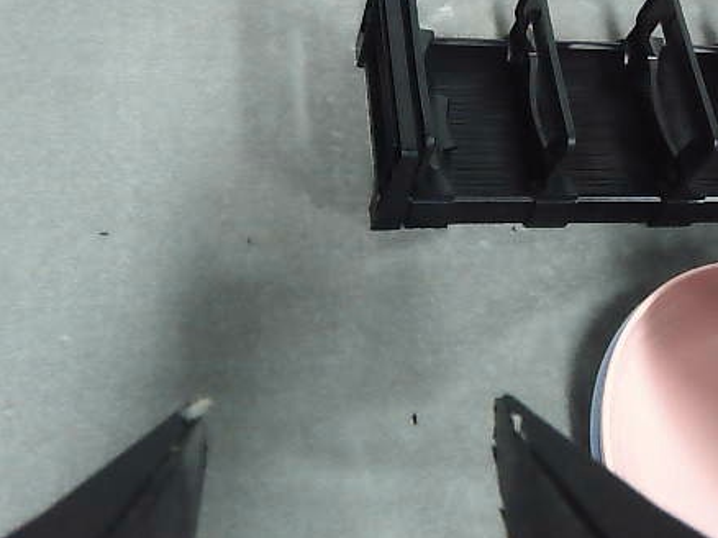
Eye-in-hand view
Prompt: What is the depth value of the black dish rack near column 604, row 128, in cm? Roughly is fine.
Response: 43 centimeters from the camera.

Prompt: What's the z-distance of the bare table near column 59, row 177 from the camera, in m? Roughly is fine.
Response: It's about 0.38 meters away.

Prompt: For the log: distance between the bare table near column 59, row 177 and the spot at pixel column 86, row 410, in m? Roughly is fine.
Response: Around 0.12 meters.

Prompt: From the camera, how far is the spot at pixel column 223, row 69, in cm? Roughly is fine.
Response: The camera is 42 centimeters from the spot at pixel column 223, row 69.

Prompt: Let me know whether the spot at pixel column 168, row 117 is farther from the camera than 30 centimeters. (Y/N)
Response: Y.

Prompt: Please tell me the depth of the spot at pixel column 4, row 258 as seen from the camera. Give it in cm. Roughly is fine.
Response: That's 36 centimeters.

